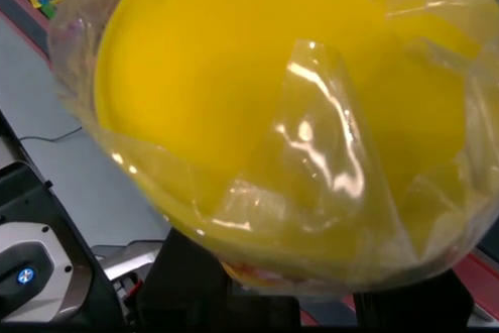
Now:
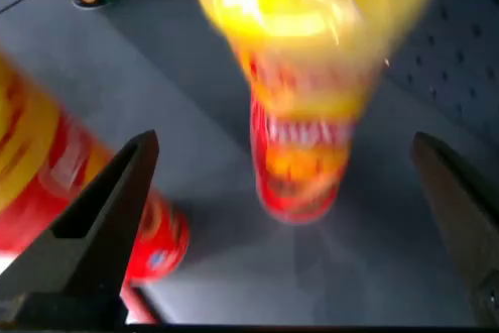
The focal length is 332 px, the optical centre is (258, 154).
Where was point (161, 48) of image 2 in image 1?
out of view
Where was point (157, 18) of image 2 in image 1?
out of view
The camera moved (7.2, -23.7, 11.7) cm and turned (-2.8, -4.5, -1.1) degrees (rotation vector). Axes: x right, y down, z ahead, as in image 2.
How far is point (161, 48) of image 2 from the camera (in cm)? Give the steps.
In image 1: out of view, so can't triangulate
Estimated depth: about 36.7 cm
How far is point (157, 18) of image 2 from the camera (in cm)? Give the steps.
In image 1: out of view, so can't triangulate
Estimated depth: about 39.0 cm
